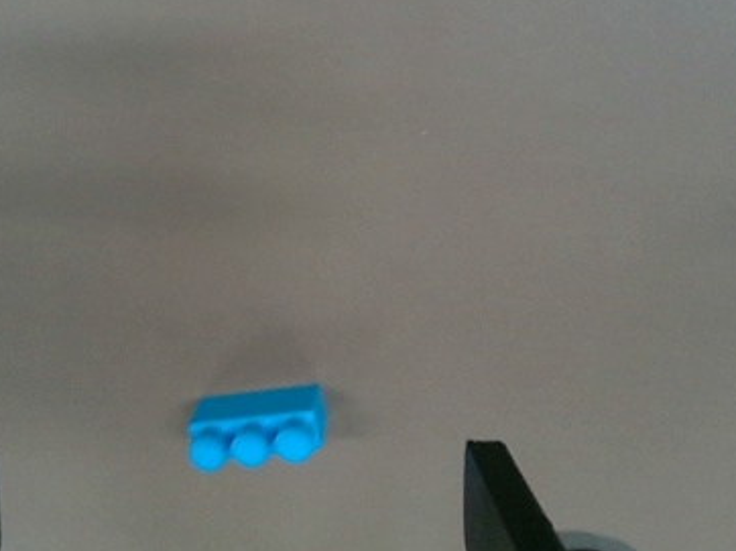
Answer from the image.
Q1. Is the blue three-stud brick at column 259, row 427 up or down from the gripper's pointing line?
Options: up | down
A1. down

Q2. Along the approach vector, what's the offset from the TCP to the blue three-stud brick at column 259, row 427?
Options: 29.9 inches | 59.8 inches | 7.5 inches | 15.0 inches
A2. 15.0 inches

